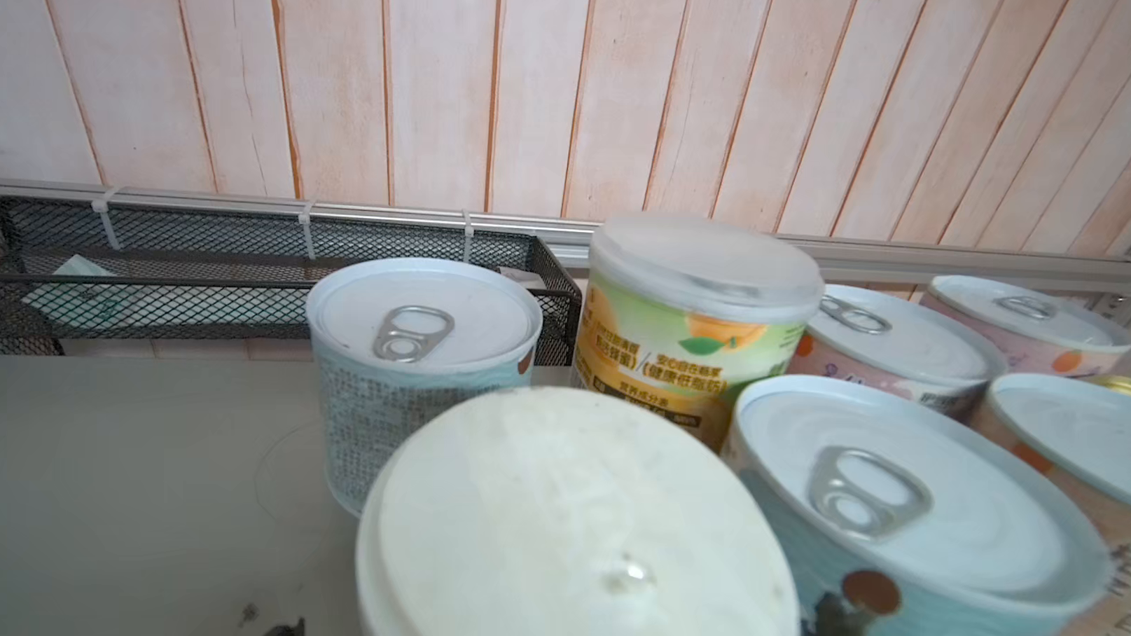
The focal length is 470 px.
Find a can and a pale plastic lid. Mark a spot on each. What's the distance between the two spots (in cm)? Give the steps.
Can: at (883, 489), depth ~ 10.7 cm
Pale plastic lid: at (579, 597), depth ~ 6.3 cm
Offset in the image plane ~ 7.4 cm
Depth offset = 10.7 - 6.3 = 4.4 cm
Distance = sqrt(offset in the image plane**2 + depth offset**2) = sqrt(7.4**2 + 4.4**2) = 8.6 cm
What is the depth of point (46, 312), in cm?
21.3
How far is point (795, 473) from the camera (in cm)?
10.6
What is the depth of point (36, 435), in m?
0.17
